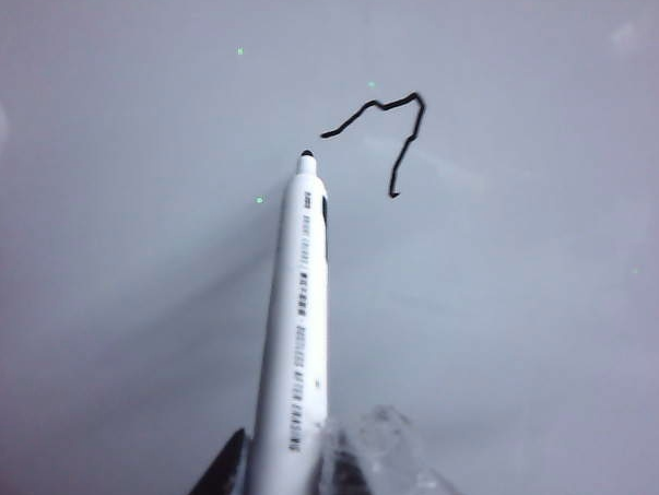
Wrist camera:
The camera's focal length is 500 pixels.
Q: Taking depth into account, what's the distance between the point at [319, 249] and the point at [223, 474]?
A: approximately 6.2 cm
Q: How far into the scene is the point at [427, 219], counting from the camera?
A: approximately 19.0 cm
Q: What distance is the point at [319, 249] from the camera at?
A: approximately 13.1 cm
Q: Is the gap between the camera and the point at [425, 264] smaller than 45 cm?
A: yep
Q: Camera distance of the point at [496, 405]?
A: approximately 20.5 cm
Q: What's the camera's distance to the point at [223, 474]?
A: approximately 8.5 cm
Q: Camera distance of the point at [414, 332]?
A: approximately 20.7 cm
